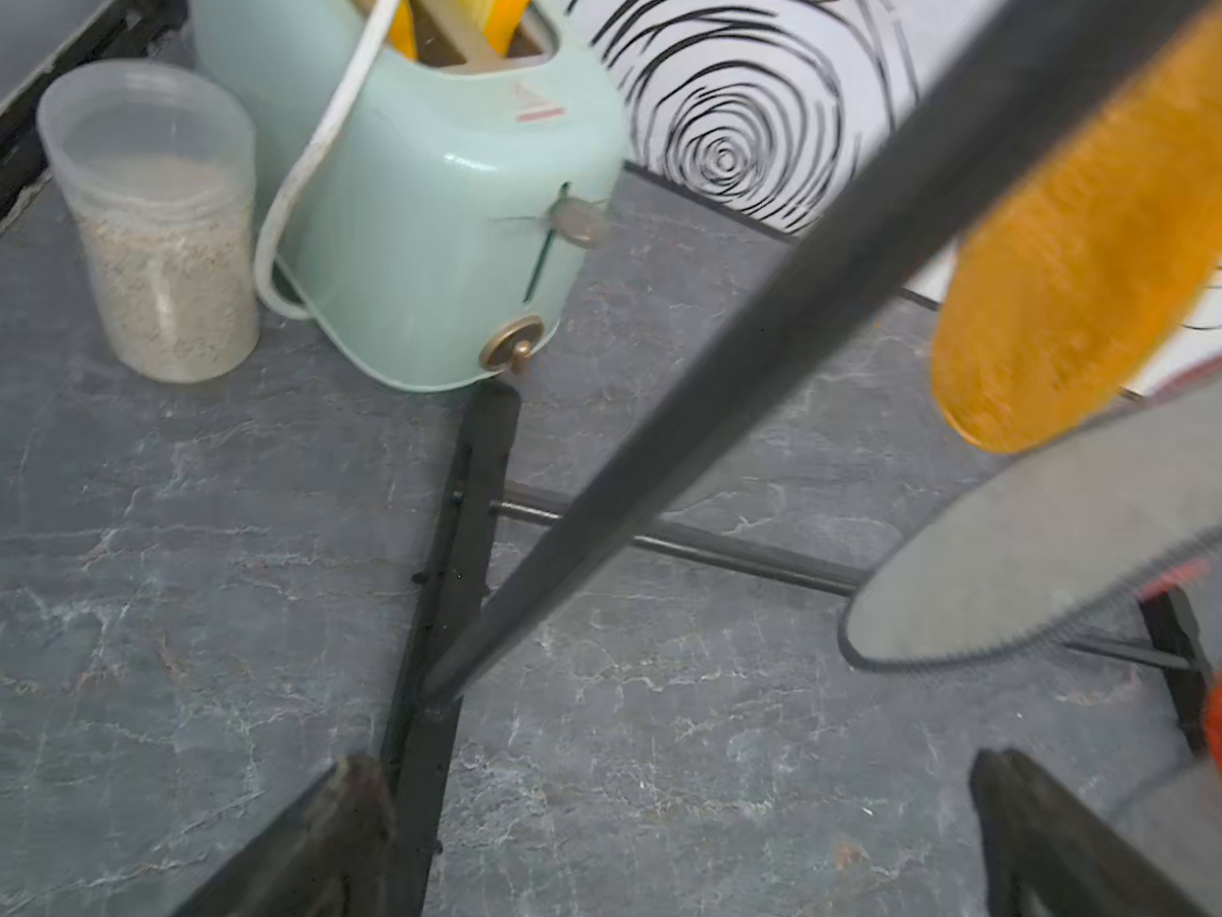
Prompt: Would you mind estimating how wide the plastic jar at (x=148, y=139) is?
1: 47 millimetres
2: 128 millimetres
3: 92 millimetres
4: 65 millimetres
Response: 4

